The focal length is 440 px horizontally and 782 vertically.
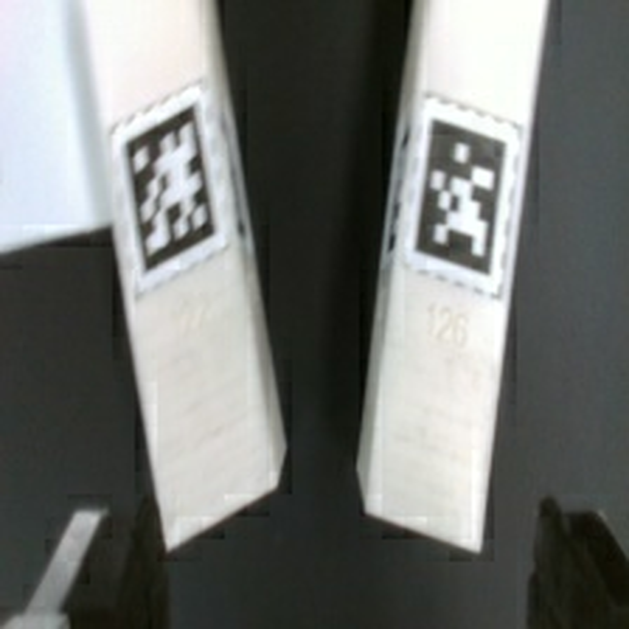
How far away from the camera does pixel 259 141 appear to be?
0.148 meters

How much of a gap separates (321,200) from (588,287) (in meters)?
0.090

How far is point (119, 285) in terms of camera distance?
0.488 feet

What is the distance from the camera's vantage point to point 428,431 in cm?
11.7

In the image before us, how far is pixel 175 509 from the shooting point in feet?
0.385

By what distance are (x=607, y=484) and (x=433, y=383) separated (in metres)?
0.076

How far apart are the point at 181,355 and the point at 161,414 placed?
0.033 feet

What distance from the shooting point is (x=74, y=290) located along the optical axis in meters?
0.149

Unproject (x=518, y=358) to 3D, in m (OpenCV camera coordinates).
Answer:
(0.066, 0.009, 0.148)

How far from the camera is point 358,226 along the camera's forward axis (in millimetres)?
148

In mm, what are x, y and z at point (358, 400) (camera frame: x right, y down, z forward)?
(13, 17, 148)

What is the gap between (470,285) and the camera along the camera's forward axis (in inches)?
4.61

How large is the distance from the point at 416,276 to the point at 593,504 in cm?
8.3

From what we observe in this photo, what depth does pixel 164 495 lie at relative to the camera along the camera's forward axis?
11.7cm

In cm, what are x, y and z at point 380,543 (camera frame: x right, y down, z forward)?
(2.0, 4.4, 14.8)

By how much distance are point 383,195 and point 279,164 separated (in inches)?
1.39

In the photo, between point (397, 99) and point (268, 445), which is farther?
point (397, 99)

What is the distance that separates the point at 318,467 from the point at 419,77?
0.250 ft

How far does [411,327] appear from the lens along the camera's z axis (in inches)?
4.61

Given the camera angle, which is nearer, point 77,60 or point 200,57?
point 200,57
